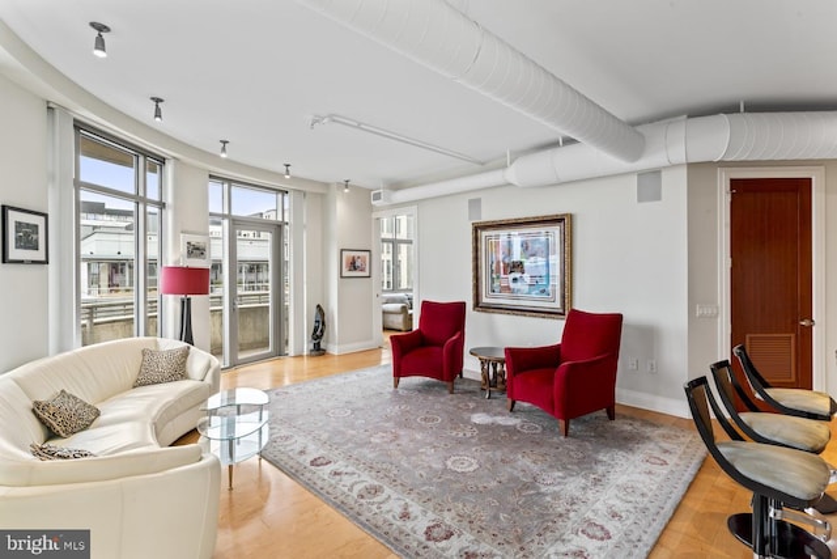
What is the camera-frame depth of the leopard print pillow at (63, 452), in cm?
188.3
